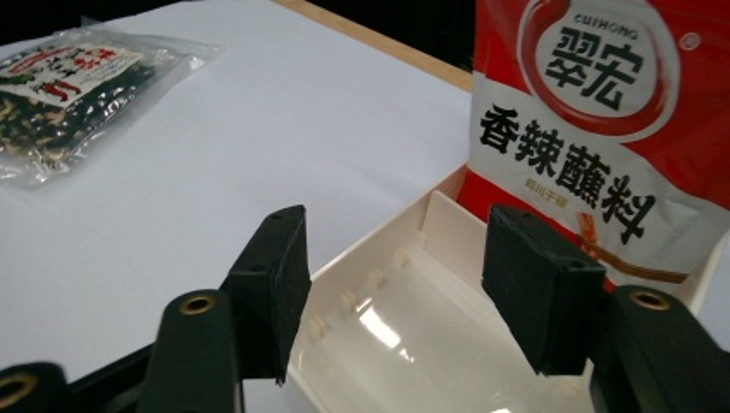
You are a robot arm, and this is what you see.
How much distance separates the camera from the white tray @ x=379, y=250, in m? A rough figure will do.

Around 0.24 m

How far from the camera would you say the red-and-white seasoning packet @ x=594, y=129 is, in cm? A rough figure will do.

Around 17 cm

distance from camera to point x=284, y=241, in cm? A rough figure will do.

Around 8 cm

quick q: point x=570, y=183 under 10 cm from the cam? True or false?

False

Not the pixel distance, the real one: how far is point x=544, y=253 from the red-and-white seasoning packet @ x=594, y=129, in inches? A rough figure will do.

Around 5 in

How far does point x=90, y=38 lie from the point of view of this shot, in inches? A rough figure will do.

Around 17 in

